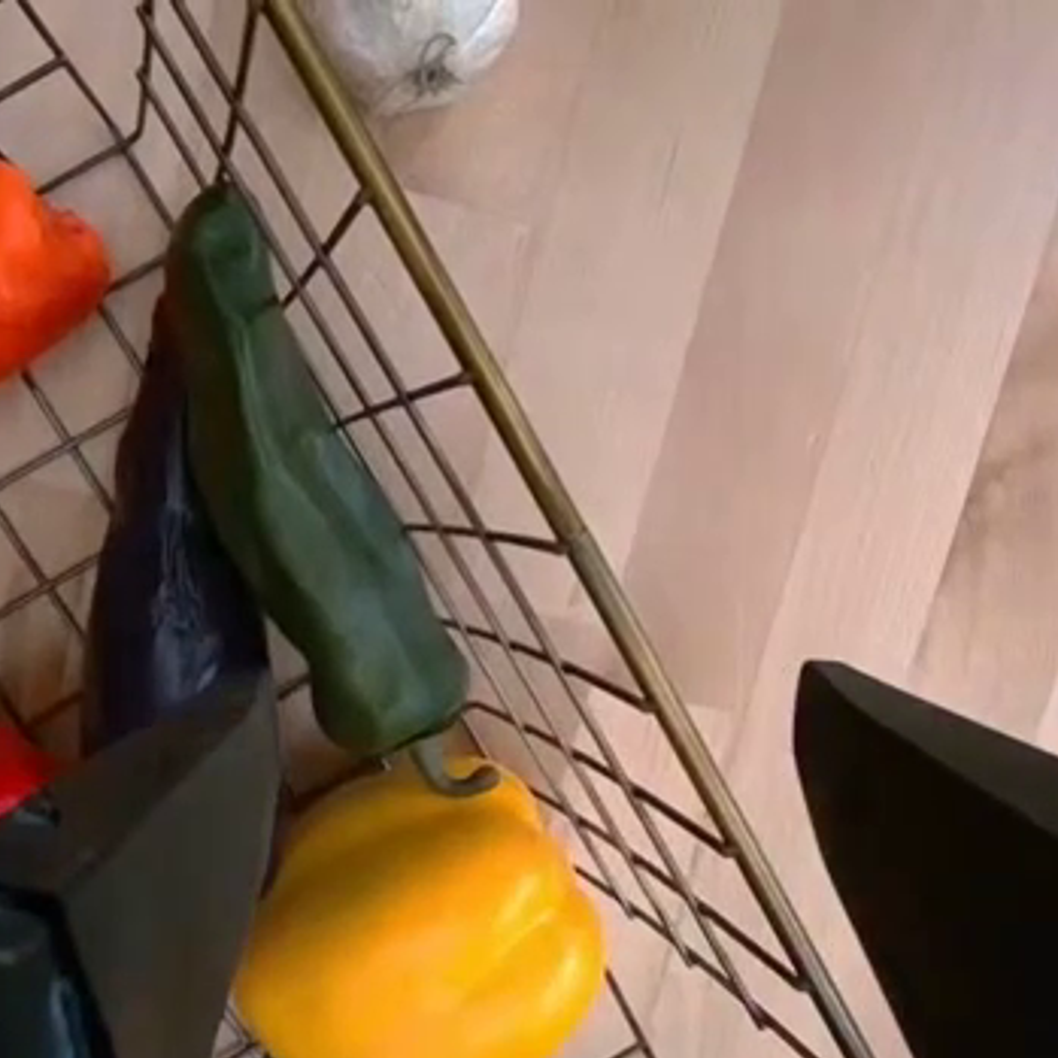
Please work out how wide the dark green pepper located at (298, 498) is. Around 33 mm.
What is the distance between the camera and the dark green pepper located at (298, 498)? Around 200 mm.
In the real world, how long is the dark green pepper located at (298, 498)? Around 114 mm.
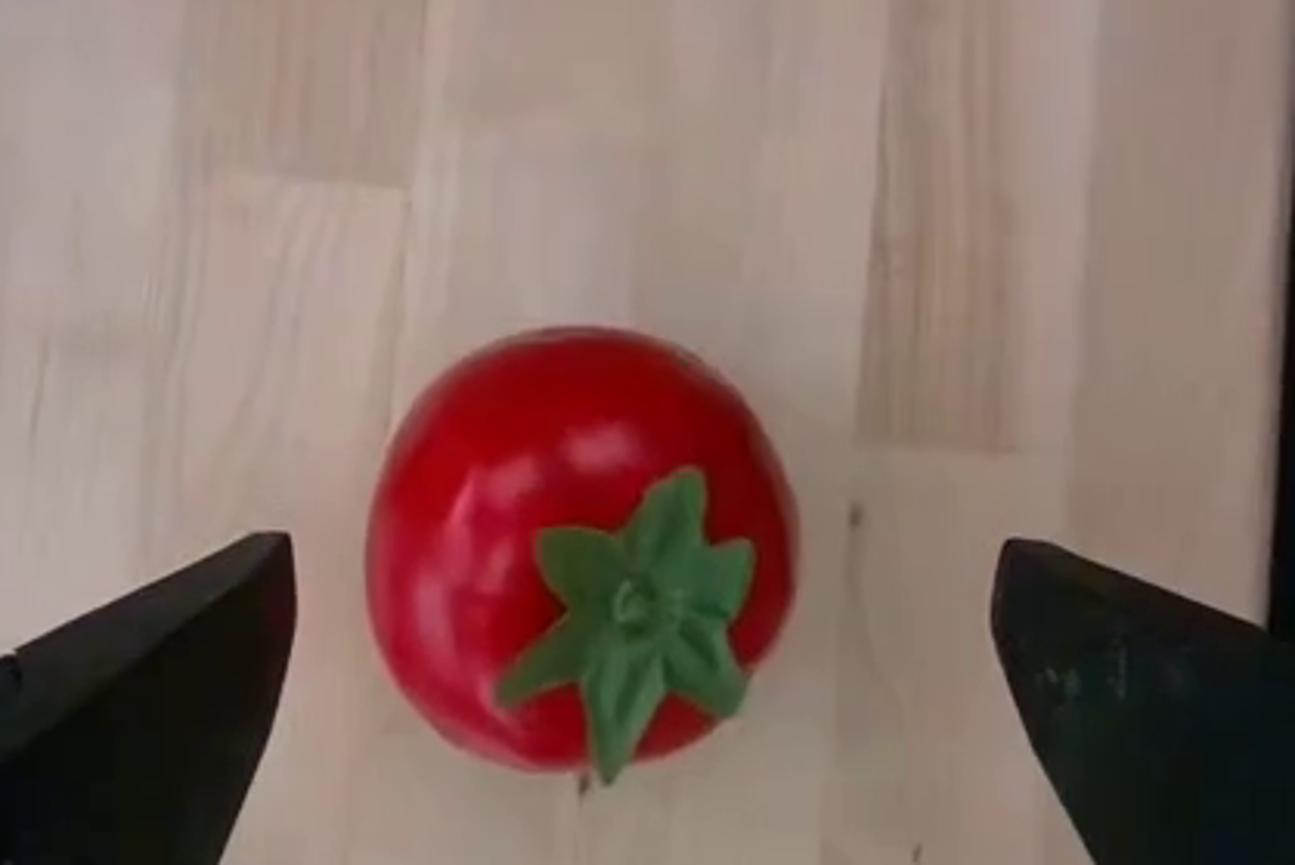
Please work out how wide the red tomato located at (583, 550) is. Around 64 mm.
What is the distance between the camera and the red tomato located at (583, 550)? Around 134 mm.
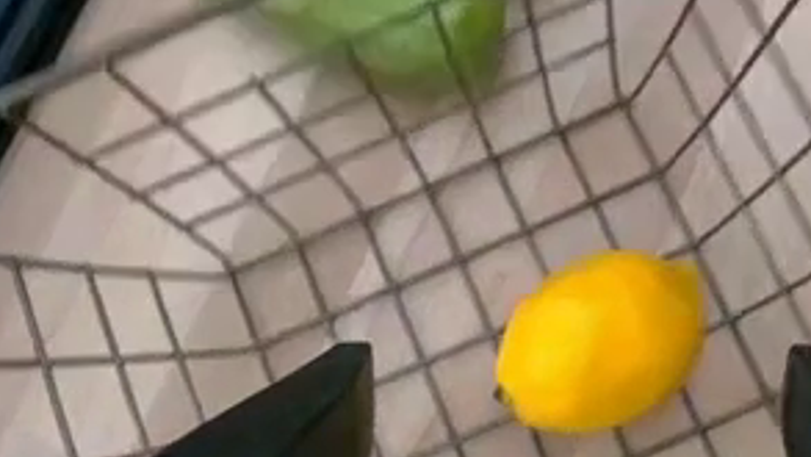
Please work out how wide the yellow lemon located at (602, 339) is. Around 63 mm.
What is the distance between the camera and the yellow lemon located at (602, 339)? Around 265 mm.
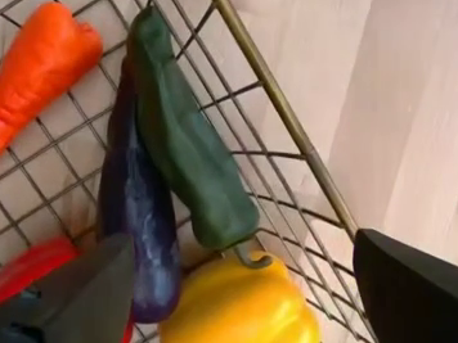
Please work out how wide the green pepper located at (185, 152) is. Around 33 mm.
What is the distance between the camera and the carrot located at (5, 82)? Around 220 mm.
